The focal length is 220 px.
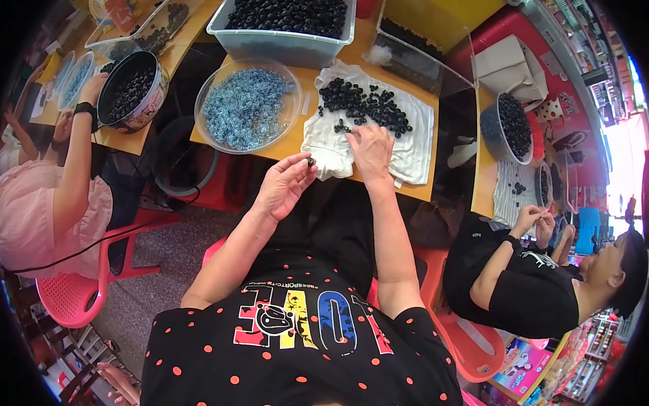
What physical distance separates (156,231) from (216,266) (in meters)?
0.814

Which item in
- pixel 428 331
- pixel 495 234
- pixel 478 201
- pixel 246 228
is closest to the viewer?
pixel 428 331

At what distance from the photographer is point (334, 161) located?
46.1 centimetres

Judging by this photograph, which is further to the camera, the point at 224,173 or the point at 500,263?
the point at 224,173

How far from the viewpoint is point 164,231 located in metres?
0.842

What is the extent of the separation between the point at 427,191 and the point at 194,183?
678mm

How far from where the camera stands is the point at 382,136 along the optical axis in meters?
0.406

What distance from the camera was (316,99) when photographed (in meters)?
0.461

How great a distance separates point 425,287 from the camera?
75.2cm

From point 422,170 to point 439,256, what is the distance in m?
0.486

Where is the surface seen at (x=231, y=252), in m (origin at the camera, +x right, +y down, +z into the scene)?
(-0.160, 0.085, 0.343)

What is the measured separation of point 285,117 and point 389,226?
0.314 m

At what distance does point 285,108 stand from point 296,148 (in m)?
0.097

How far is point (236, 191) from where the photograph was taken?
0.768 metres

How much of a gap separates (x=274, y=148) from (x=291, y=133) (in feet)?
0.154

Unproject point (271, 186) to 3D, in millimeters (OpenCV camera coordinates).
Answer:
(-87, -28, 355)

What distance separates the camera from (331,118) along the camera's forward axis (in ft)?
1.519

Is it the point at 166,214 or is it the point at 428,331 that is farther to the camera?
the point at 166,214

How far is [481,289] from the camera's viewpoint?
0.447 meters

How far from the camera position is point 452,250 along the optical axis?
2.201 feet

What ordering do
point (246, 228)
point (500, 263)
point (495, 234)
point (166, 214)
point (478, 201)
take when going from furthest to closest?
point (166, 214)
point (495, 234)
point (478, 201)
point (500, 263)
point (246, 228)

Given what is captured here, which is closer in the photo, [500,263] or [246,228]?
[246,228]

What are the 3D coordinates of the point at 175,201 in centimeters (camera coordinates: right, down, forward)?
(-70.0, -0.5, 84.3)
